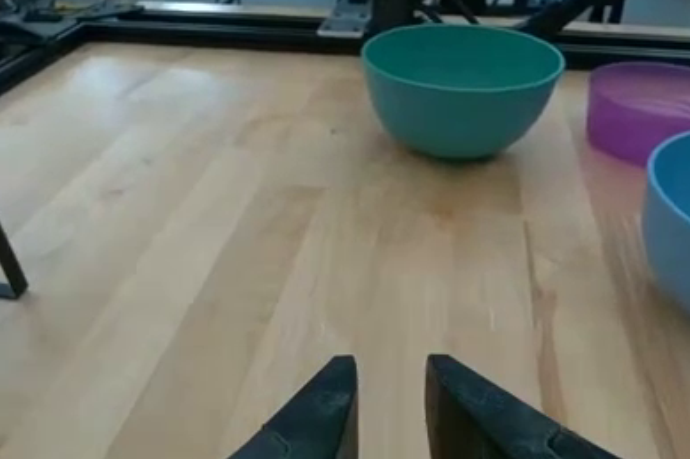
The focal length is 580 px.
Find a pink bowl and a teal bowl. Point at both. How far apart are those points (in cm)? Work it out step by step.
Pink bowl: at (657, 89), depth ≈ 48.2 cm
Teal bowl: at (454, 62), depth ≈ 48.5 cm
Gap in the image plane ≈ 17.2 cm
Depth gap = 48.5 − 48.2 = 0.3 cm
Straight-line distance = √(gap in the image plane² + depth gap²) = √(17.2² + 0.3²) = 17.2 cm
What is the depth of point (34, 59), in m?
0.59
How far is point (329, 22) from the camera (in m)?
0.65
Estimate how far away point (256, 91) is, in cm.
55.2
